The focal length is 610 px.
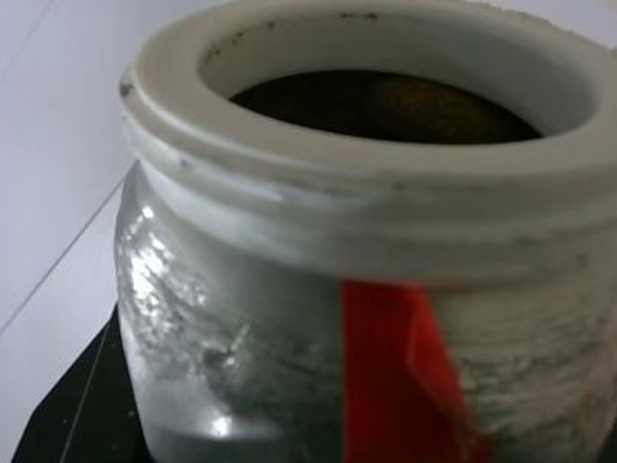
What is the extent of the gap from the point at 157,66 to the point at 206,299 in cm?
2.2

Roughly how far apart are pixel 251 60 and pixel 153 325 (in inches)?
1.15

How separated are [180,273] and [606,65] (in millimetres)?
46

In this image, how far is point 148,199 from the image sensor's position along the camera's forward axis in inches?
2.18

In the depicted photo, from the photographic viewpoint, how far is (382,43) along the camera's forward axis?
0.215 ft

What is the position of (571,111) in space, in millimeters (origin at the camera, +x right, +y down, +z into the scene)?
(26, -12, 61)

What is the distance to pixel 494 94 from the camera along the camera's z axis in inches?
2.64

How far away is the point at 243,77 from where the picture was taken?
0.06 m

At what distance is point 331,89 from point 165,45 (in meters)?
0.02

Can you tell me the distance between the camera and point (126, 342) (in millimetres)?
61

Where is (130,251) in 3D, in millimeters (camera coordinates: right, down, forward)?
(-17, 2, 57)

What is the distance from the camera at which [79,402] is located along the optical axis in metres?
0.06

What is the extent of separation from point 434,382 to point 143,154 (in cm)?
3.4

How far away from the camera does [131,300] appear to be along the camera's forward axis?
59 millimetres

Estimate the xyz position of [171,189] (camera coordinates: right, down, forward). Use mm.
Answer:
(-12, -4, 54)

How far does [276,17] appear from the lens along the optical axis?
0.204 ft

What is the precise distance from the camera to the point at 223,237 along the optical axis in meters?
0.05
